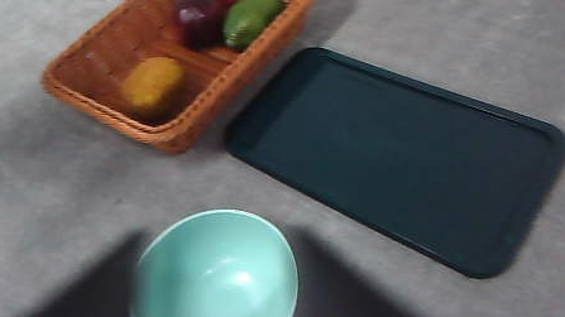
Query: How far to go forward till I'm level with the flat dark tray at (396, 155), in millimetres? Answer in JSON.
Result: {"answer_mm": 346}
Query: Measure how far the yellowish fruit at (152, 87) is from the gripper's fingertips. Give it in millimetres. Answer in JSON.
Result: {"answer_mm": 430}
